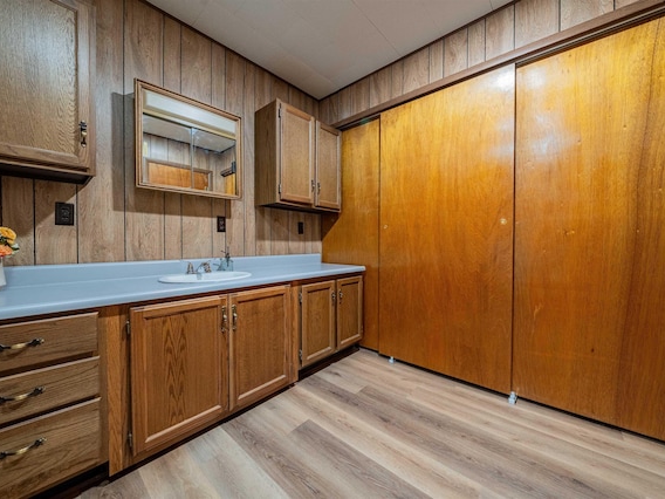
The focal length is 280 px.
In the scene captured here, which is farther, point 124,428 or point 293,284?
point 293,284

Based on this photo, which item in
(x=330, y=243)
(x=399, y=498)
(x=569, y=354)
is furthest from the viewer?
(x=330, y=243)

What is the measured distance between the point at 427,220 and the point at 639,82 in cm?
120

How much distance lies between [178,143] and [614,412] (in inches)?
114

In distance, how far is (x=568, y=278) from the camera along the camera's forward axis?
1.61 metres

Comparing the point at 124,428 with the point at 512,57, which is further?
the point at 512,57

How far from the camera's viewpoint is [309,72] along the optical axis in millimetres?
2378

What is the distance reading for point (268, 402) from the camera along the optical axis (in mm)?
1723

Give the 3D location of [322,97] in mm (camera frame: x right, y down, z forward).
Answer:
(-111, -1539, 2801)

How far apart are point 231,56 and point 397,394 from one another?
8.93 feet

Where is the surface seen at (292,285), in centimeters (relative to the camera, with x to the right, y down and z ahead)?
(-28, 24, 185)

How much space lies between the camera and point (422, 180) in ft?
6.93

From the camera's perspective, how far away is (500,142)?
5.88 feet

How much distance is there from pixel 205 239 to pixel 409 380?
1.79m

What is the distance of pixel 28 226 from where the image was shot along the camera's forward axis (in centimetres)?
129

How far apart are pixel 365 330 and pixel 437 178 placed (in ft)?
4.65

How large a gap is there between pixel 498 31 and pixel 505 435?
7.82 feet

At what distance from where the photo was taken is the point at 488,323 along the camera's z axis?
1.86 meters

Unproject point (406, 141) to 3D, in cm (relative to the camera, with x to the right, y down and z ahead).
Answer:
(57, -84, 218)

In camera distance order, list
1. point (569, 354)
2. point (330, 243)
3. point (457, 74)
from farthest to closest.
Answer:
point (330, 243) > point (457, 74) > point (569, 354)

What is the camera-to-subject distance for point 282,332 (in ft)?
5.82

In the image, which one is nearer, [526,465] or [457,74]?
[526,465]

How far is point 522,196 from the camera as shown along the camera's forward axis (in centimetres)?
173
